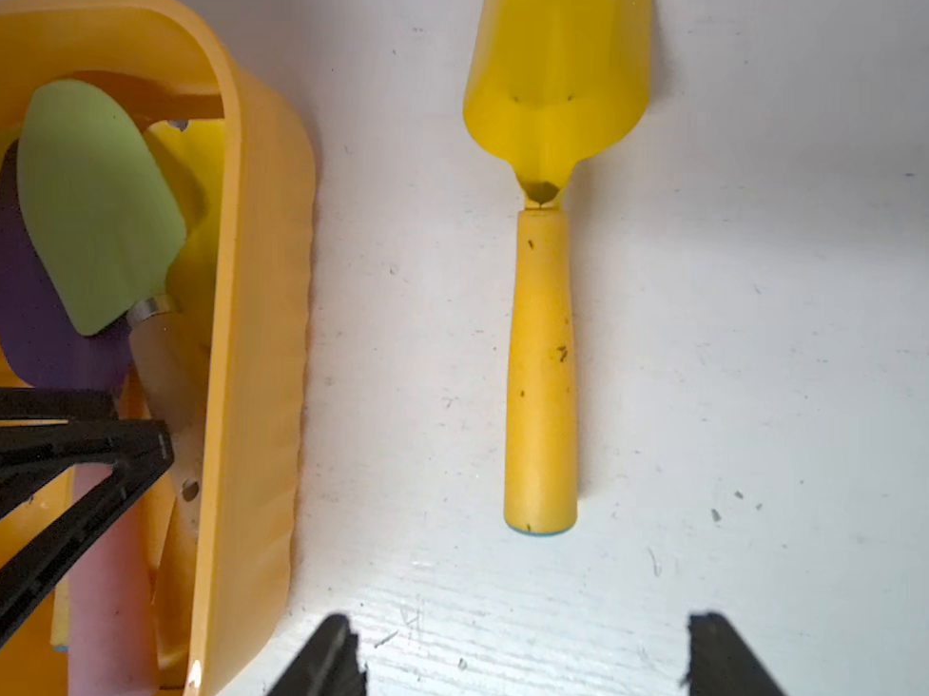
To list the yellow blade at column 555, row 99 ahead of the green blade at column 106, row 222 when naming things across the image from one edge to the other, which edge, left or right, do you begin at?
right
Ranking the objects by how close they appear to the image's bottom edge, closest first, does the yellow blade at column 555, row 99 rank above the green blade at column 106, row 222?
no
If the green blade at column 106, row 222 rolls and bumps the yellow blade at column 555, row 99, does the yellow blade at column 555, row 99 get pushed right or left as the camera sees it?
right
